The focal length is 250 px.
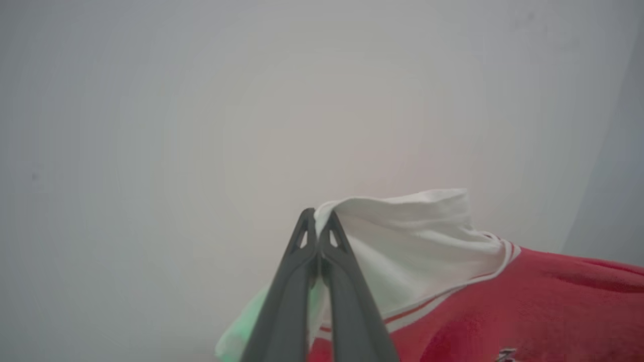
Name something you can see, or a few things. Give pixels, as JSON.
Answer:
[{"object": "white sleeve", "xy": [412, 236]}, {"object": "garment", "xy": [503, 306]}]

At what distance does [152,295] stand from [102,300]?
54 millimetres

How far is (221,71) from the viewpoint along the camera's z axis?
0.324 m

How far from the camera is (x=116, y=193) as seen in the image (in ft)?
1.033

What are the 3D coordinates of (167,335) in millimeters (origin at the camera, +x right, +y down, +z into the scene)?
(-192, 206, 300)

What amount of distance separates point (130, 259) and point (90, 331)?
0.305 ft

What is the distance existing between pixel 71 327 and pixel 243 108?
34.8 cm

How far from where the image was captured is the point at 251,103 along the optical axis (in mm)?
338

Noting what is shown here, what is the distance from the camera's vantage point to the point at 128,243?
31.8 centimetres

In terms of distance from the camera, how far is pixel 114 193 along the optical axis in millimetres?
314

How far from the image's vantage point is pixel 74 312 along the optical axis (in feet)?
0.919

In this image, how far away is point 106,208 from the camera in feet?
1.023

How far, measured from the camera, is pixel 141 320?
0.965 feet

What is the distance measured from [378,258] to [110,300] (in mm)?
341

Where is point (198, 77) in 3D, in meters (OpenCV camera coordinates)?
(-0.159, -0.124, 0.320)
